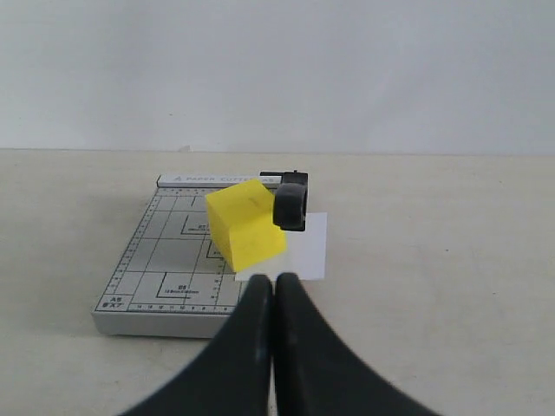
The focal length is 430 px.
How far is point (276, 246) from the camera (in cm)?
44.1
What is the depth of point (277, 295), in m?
0.102
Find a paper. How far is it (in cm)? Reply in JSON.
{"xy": [303, 259], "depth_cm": 46.0}
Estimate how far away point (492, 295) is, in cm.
44.4
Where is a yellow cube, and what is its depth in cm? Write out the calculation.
Pixel: (245, 236)
Opposite edges: (232, 185), (257, 262)
Size in the image = sqrt((257 - 232)^2 + (262 - 185)^2) = 81 px
Actual size: about 8.3 cm
Depth = focal length * actual size / size in the image = 430 * 8.3 / 81 = 44.1 cm
